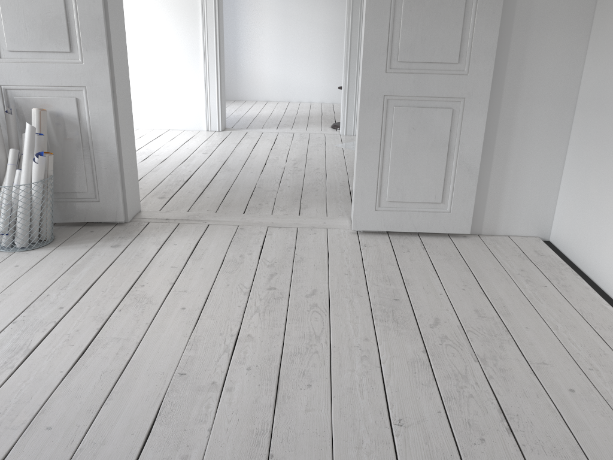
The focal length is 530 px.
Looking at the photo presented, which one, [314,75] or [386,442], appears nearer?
[386,442]

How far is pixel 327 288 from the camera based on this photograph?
2.37 meters

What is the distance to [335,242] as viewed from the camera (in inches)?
114

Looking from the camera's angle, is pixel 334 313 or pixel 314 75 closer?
pixel 334 313

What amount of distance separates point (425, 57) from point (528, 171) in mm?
867

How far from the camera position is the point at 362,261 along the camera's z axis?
8.89 feet

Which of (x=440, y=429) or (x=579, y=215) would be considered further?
(x=579, y=215)

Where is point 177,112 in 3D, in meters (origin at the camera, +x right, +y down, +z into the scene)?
(-1.43, -1.28, 5.88)

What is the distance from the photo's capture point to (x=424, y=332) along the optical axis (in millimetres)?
2039

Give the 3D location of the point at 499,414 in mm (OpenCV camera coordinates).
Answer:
(585, 563, 1608)

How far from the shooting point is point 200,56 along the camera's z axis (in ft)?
18.6

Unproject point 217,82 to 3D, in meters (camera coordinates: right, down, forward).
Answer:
(-0.96, -1.58, 5.75)

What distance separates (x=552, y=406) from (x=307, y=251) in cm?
142

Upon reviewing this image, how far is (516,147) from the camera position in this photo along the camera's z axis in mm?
2882

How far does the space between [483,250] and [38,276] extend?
7.24 feet

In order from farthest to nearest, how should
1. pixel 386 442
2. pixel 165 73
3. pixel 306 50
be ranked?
pixel 306 50 > pixel 165 73 > pixel 386 442

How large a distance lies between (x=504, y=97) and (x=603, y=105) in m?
0.47

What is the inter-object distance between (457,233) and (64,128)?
2.24 metres

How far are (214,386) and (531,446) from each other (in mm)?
957

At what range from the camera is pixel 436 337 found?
2.01m

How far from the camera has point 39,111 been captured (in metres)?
2.69

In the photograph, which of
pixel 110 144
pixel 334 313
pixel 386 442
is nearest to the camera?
pixel 386 442

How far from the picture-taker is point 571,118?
2.82 m
